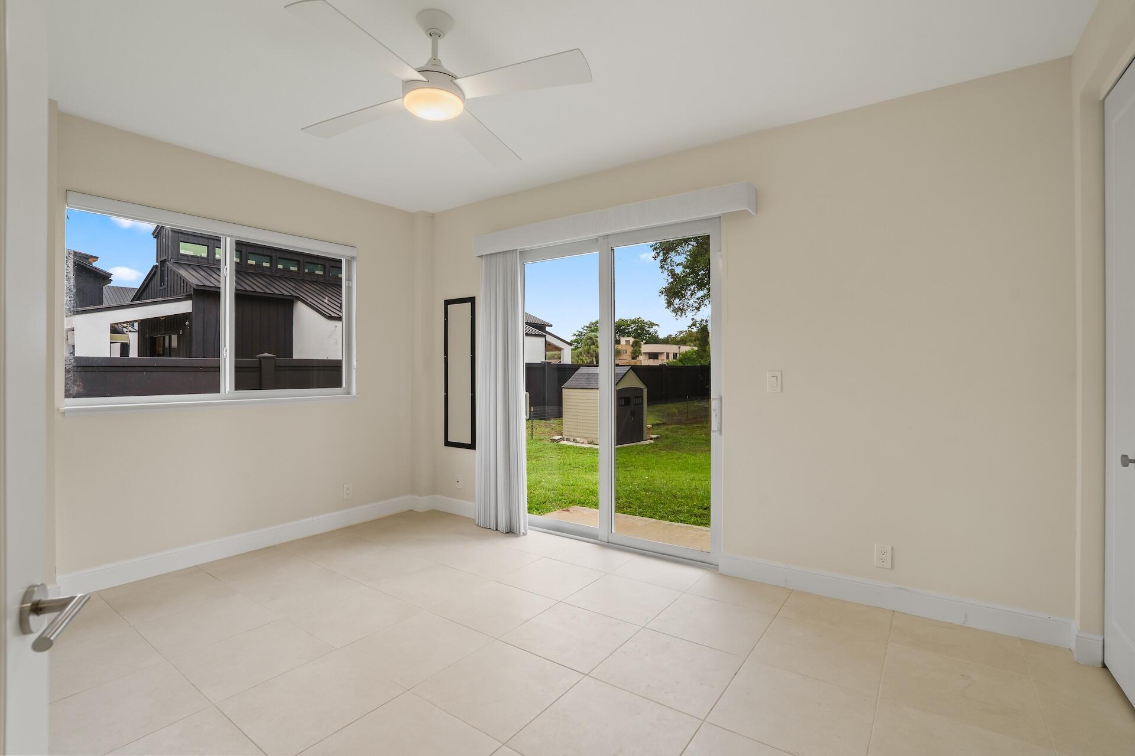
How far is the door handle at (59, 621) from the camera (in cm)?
67.1
